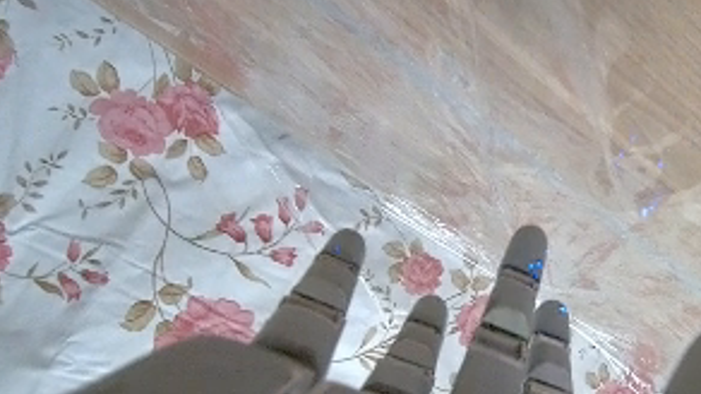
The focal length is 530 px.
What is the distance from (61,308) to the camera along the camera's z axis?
1.868ft

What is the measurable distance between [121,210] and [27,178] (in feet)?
0.235

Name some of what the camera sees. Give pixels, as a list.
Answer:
- wrinkled film (682,166)

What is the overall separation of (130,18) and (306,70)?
20.4 centimetres

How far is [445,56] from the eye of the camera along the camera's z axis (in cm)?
28.5

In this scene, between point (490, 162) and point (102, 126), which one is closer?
point (490, 162)

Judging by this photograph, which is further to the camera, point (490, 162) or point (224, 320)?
point (224, 320)

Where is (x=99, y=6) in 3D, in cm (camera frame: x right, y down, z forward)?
(-19.7, -14.2, 57.8)

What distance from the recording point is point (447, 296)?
1.966 feet

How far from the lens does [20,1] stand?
59.8cm

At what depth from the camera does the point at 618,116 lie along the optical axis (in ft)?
0.768

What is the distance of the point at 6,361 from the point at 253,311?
0.194m

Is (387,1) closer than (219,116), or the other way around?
(387,1)

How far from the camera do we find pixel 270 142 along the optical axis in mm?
611

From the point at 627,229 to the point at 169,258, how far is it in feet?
1.414

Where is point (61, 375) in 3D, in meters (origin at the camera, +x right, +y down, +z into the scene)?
(-0.241, 0.151, 0.554)

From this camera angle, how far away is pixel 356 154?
1.695ft

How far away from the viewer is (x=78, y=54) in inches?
23.74
